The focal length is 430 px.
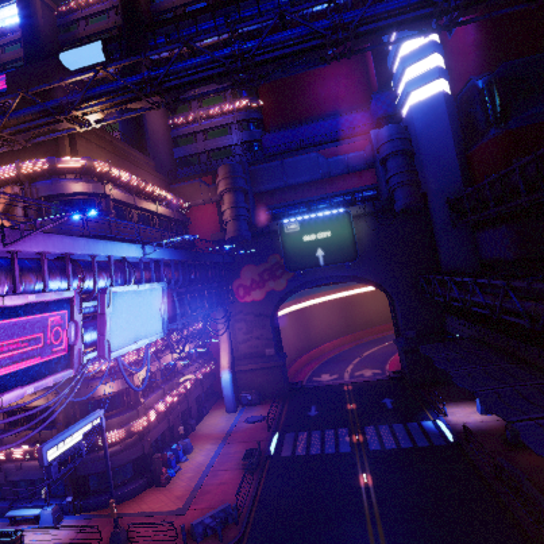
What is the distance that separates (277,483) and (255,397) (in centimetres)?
1711

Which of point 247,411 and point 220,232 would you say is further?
point 220,232

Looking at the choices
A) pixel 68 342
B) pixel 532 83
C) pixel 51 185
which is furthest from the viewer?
pixel 532 83

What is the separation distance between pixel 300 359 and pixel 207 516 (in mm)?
38002

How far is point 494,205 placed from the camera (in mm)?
32715

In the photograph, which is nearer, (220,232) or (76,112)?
(76,112)

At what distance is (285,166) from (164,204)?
14416 mm

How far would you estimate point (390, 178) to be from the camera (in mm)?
42955

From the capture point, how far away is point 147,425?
30.0 metres

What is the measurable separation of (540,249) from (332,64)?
3568 centimetres

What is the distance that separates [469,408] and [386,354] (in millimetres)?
25206

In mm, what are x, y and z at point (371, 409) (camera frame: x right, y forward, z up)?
(8546, 40274, -12061)

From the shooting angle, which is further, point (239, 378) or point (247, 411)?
point (239, 378)

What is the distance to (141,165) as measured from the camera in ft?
137

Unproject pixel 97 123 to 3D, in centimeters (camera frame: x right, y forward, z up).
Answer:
(-1059, 2466, 904)

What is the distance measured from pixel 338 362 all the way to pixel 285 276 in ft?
65.9

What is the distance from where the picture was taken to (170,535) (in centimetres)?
2357

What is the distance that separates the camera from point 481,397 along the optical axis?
2209 centimetres

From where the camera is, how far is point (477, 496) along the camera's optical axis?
24657 millimetres

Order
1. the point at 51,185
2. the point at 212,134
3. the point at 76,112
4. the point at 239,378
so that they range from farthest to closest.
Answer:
the point at 212,134, the point at 239,378, the point at 51,185, the point at 76,112

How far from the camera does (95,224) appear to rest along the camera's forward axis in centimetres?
2855

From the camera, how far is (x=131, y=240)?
34.1 meters

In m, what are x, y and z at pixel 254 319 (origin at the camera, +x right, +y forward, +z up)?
(-2.18, 47.59, -5.02)
